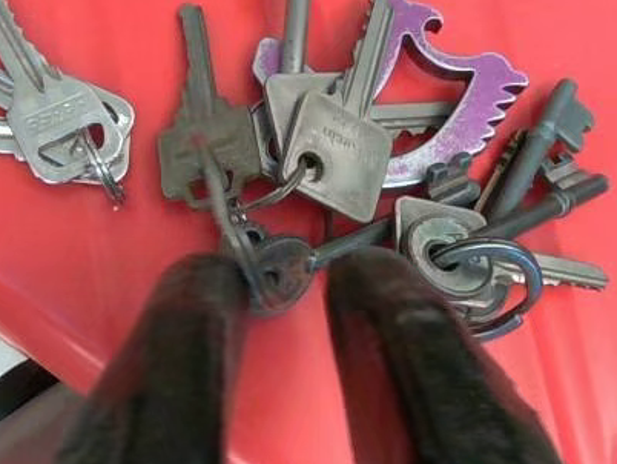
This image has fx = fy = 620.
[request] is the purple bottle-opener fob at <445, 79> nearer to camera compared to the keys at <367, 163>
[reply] no
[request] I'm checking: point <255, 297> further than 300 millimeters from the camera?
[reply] no
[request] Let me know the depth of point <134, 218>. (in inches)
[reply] Approximately 4.9 inches.
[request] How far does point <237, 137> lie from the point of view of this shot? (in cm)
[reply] I'd estimate 12.9 centimeters.
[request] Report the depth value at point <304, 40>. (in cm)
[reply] Point <304, 40> sits about 14.0 centimeters away.
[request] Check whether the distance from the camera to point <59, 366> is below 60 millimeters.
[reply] no
